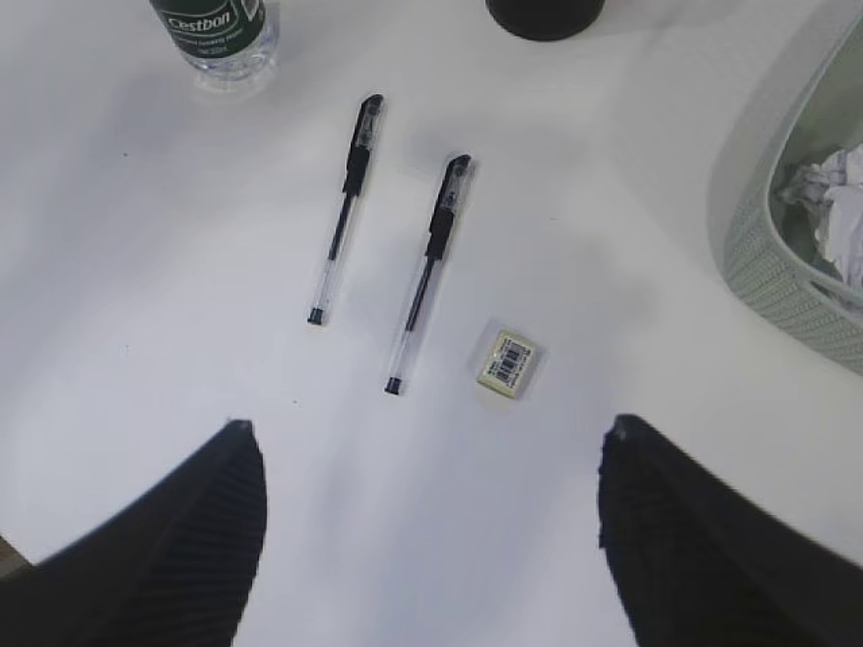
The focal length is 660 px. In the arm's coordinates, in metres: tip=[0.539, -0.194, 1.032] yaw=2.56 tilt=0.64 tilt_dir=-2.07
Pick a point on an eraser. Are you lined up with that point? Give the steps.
Eraser: pixel (509, 363)
Going straight down, the gripper lands at: (445, 437)
Gap right in the picture ≈ 0.035 m
Gap up in the picture ≈ 0.040 m
Picture right, in the arm's axes = (cos(yaw), sin(yaw)) = (cos(2.56), sin(2.56)) = (-0.836, 0.549)
Picture up, in the arm's axes = (-sin(yaw), cos(yaw)) = (-0.549, -0.836)
Move = gap right · picture right + gap up · picture up = 0.035 · (-0.836, 0.549) + 0.040 · (-0.549, -0.836) = (-0.051, -0.014) m
Goal = tip + move = (0.539, -0.194) + (-0.051, -0.014) = (0.488, -0.208) m
Distance to move = √((-0.051)² + (-0.014)²) = 0.053 m
Lined up (within 0.02 m)? 0.053 ≥ 0.02, so no
